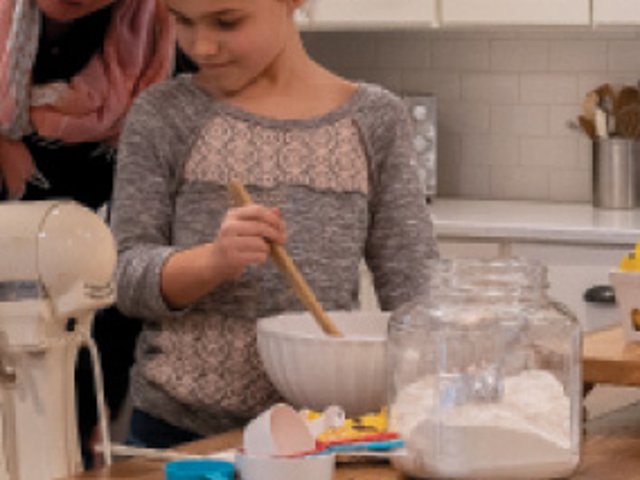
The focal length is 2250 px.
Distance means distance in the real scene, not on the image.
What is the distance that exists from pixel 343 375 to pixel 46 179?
0.84 meters

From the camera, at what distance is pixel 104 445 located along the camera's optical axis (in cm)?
233

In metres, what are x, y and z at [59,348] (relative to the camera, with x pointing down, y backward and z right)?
(0.11, -2.29, -0.26)

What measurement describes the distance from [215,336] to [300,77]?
0.34 meters

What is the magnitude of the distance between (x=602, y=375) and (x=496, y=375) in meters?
0.39

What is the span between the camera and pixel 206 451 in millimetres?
2319

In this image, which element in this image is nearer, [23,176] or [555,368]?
[555,368]

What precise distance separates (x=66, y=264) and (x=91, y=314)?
108mm

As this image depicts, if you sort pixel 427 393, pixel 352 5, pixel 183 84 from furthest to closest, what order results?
pixel 352 5
pixel 183 84
pixel 427 393

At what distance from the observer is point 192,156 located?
2669 mm

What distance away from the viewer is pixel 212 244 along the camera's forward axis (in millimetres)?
2459

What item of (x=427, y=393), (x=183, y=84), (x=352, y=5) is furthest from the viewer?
(x=352, y=5)

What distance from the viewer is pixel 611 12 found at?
17.5ft

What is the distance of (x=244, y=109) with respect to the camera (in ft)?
8.80

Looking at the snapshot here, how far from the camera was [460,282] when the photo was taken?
7.14ft

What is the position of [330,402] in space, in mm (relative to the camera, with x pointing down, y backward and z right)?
(175, -2442, 11)

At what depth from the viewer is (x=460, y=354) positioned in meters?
2.13

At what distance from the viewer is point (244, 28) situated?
102 inches

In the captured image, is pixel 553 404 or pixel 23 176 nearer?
pixel 553 404

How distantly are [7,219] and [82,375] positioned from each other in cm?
81

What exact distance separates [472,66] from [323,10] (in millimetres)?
607

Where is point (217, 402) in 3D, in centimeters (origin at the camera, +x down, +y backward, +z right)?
(19, -264, -12)
